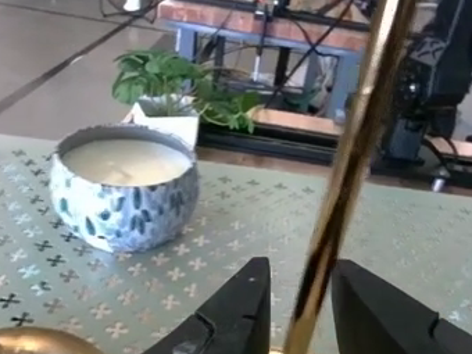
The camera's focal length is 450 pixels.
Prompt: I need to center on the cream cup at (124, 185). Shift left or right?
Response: Left, that's it.

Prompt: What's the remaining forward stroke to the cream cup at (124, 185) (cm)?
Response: About 8 cm along the axis.

